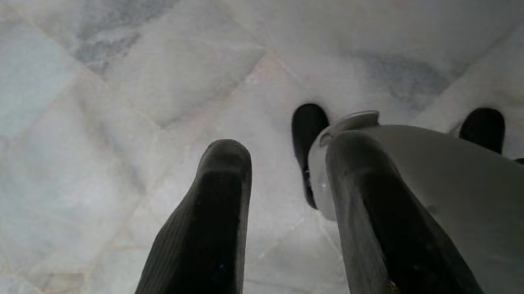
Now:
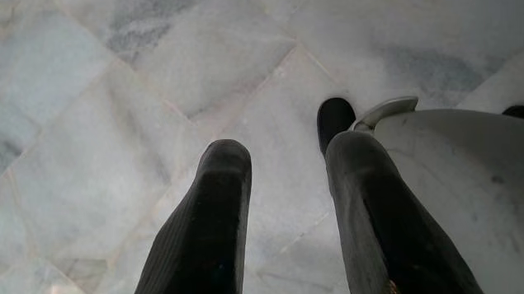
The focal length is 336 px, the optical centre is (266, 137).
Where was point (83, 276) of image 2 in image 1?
[59, 290]
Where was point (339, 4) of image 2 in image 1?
[308, 11]
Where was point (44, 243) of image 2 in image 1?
[16, 259]
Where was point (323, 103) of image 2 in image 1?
[296, 109]
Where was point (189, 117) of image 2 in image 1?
[162, 126]
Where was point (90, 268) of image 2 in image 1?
[66, 282]
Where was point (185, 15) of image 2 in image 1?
[154, 24]
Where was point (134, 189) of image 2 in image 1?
[108, 201]
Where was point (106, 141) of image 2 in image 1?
[78, 153]
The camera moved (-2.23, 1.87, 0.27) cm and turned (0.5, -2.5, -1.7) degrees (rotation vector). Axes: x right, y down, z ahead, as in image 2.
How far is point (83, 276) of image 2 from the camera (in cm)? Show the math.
In image 1: (59, 290)
Lens distortion: small
Corrected for the turn = (59, 290) rotated by (-0.5, 2.5, 1.7) degrees = (74, 284)
Shift in x = 74 - 83 = -9 px, too small to triangulate
Depth ≈ 73.2 cm
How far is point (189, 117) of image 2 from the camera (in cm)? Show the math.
In image 1: (162, 126)
Lens distortion: small
Corrected for the turn = (162, 126) rotated by (-0.5, 2.5, 1.7) degrees = (178, 126)
Shift in x = 178 - 189 = -11 px
Pixels from centre = 178 - 266 = -88 px
Depth = (focal length × move right - pixels from centre × move ahead) / shift = (336 × (-2.23) - (-88) × 0.27) / (-11) = (-749.28 - (-23.76)) / (-11) = -725.52 / (-11) = 66.0 cm
